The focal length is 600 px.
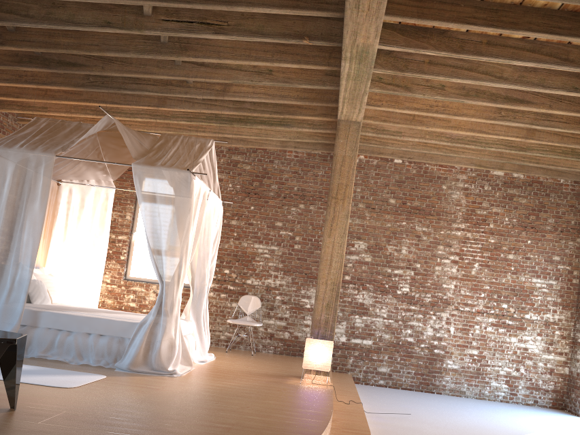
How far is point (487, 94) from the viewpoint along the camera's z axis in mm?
6866

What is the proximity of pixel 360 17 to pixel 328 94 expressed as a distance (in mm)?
2859

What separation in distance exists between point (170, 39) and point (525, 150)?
5084mm

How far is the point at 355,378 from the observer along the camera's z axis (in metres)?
9.40

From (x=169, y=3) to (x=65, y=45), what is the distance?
1822mm

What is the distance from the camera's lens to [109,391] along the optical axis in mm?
4823

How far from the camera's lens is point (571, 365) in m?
9.14

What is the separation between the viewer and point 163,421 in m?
3.98

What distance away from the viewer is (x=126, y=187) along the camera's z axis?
10057 mm

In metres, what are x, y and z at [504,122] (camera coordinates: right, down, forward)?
(2.64, -1.16, 7.41)

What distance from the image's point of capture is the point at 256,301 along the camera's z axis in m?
9.51

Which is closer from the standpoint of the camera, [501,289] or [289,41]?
[289,41]

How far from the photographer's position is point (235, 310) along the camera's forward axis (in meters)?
9.67

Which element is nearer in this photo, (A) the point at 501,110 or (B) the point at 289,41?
(B) the point at 289,41

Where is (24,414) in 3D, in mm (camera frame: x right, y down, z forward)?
(-1661, 1238, 3751)

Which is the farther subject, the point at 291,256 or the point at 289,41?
the point at 291,256

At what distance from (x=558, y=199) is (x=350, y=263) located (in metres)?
3.53

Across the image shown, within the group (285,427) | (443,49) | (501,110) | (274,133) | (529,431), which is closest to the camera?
(285,427)

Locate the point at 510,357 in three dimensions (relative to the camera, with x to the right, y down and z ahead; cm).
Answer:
(354, 223, 930)

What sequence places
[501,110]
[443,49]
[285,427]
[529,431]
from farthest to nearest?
1. [501,110]
2. [529,431]
3. [443,49]
4. [285,427]

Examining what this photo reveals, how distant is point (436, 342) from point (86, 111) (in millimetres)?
6359

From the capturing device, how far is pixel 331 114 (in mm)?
8149

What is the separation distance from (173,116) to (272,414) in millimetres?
5410
